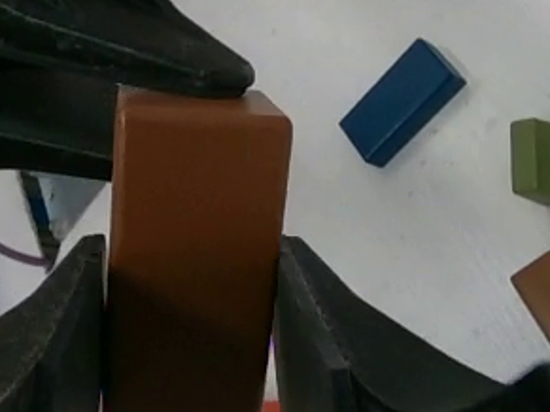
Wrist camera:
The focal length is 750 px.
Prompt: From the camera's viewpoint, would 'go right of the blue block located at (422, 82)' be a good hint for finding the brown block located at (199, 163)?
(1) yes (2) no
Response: 2

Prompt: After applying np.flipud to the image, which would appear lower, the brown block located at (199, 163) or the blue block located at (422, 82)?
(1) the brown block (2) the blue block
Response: 2

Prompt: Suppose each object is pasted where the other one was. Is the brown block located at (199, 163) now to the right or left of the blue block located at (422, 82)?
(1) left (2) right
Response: 2

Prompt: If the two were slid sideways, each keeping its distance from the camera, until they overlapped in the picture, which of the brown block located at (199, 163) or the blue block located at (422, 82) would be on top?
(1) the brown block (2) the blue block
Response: 1

